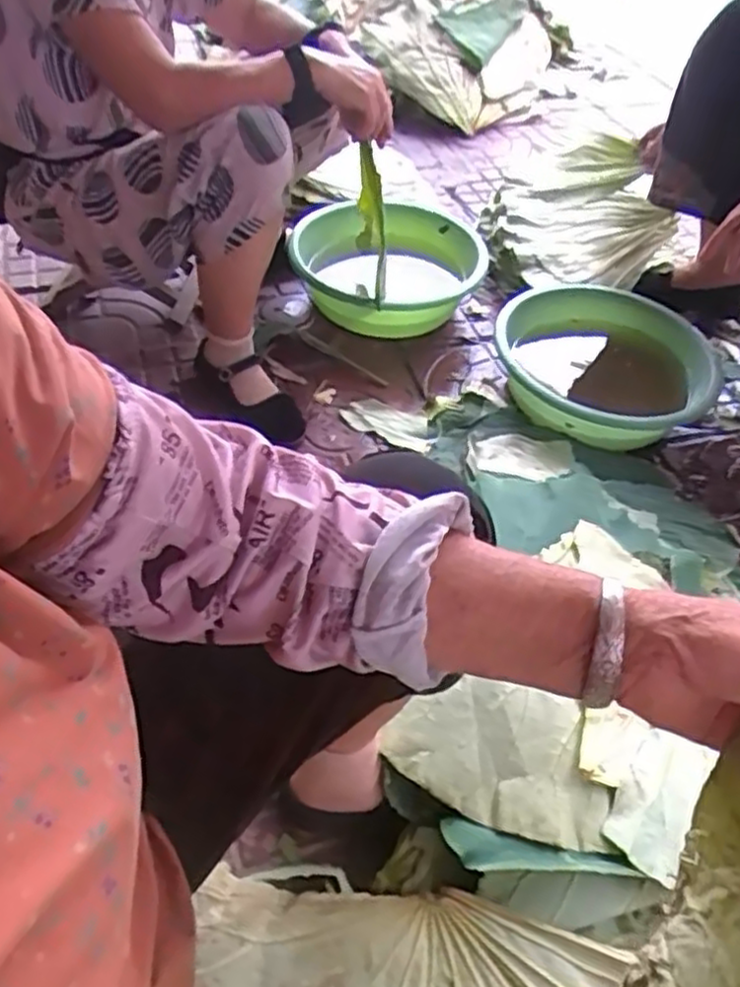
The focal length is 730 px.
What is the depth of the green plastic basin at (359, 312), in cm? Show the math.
Edges: (289, 262), (489, 262)
True span ≈ 36.0 cm
Apparent span = 489 - 289 = 200 px
Depth = focal length × true span / apparent span = 730 × 36.0 / 200 = 131.4 cm
